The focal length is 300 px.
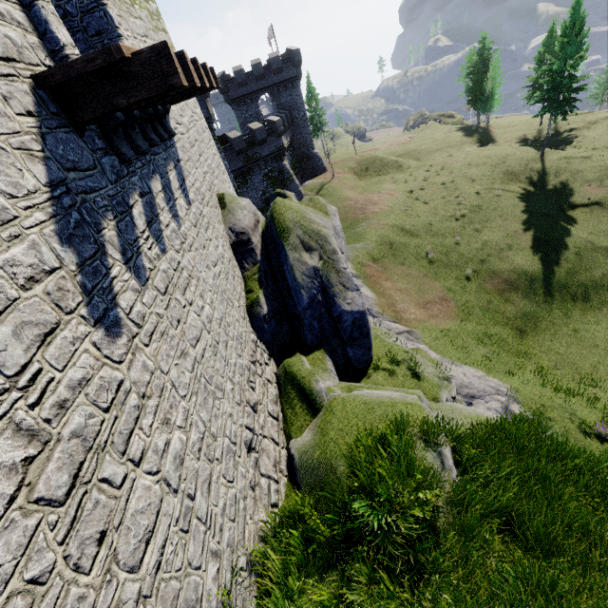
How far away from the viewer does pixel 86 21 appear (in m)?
6.77

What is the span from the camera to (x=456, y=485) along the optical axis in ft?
19.4

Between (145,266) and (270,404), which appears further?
(270,404)

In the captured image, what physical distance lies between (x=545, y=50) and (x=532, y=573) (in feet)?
210

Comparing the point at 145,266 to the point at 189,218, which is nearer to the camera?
the point at 145,266

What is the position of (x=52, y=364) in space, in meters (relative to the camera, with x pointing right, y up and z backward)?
(-2.50, -0.60, -3.03)

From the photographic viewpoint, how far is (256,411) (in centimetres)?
828

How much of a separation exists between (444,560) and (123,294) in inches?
262

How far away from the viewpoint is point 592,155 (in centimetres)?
3594

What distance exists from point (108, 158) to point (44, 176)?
6.00 feet

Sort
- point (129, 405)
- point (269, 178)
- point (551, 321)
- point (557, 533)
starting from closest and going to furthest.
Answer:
1. point (129, 405)
2. point (557, 533)
3. point (551, 321)
4. point (269, 178)

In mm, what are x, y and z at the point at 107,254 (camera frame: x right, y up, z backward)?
(-2838, 722, -4398)

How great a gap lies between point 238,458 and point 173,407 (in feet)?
8.41

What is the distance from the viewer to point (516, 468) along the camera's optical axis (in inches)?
264

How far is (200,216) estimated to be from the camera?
9328mm

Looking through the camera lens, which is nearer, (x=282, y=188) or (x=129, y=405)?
(x=129, y=405)

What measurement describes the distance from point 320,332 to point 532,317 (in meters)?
21.1

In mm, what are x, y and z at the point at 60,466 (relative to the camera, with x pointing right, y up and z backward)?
(-2236, -1495, -2789)

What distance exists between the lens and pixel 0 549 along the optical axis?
2189mm

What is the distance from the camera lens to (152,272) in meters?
5.47

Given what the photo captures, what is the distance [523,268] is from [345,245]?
20110 millimetres

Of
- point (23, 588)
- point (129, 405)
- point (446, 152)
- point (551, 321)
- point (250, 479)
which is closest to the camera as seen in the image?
point (23, 588)

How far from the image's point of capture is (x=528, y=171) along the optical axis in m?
36.7
